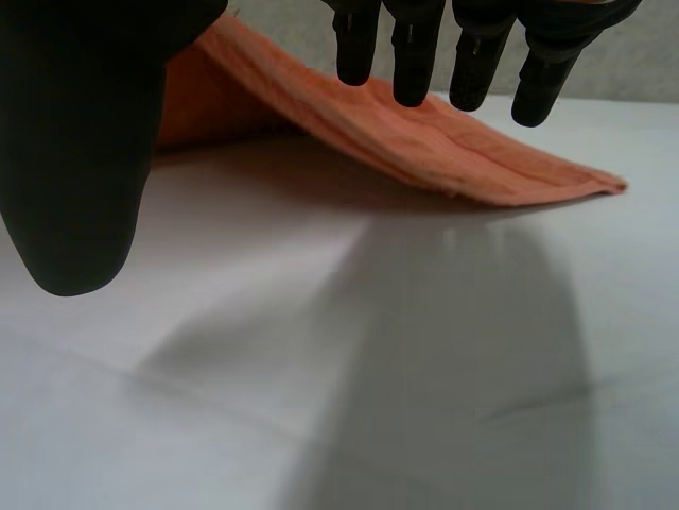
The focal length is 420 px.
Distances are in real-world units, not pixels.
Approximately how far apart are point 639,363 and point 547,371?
2.8 centimetres

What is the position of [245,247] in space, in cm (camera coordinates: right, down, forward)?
(-4.0, -0.2, 18.7)

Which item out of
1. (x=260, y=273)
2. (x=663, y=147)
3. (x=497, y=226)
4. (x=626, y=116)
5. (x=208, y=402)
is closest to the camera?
(x=208, y=402)

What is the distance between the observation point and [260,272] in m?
0.169

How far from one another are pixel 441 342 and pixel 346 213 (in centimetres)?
10.0

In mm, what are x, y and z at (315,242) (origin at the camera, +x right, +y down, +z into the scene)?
(-9, -4, 190)

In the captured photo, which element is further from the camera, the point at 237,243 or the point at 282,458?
the point at 237,243

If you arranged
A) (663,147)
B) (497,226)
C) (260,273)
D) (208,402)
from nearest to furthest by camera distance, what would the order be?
(208,402) < (260,273) < (497,226) < (663,147)

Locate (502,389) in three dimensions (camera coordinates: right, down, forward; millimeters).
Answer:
(47, 39, 117)

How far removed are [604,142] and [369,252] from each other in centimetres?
26.0

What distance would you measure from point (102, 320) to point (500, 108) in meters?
0.450

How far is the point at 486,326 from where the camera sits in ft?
0.458

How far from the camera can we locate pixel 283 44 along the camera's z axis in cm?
61.5

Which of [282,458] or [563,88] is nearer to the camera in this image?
[282,458]

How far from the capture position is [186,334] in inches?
5.46

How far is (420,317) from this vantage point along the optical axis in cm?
14.4

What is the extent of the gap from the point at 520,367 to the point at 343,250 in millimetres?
87

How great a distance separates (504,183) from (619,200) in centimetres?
6.1

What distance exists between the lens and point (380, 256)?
0.585ft

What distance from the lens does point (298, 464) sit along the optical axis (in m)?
0.099

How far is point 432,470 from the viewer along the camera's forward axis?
0.097m

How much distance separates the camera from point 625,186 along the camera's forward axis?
0.239m
